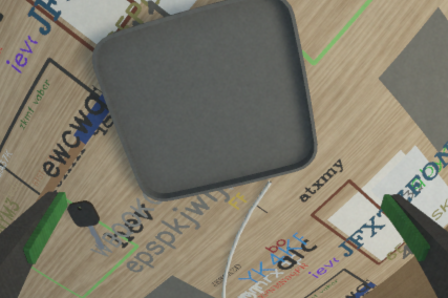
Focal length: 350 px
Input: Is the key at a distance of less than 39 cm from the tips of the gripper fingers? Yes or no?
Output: yes
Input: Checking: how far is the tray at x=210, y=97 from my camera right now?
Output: ~22.2 cm
